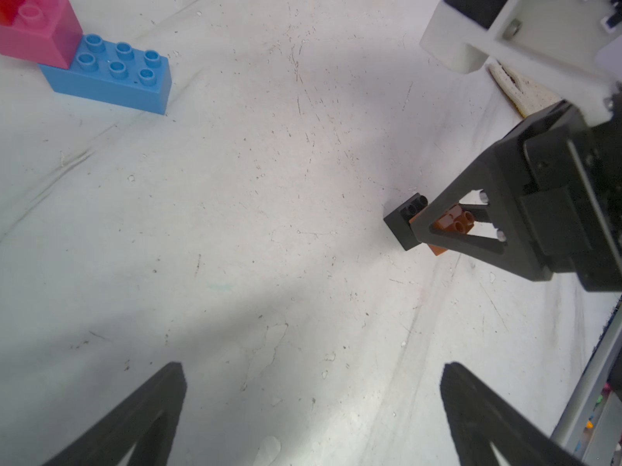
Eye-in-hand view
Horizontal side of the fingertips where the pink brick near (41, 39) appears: left
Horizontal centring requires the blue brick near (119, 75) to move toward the right.
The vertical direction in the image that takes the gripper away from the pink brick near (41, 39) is down.
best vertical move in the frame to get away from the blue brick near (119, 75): down
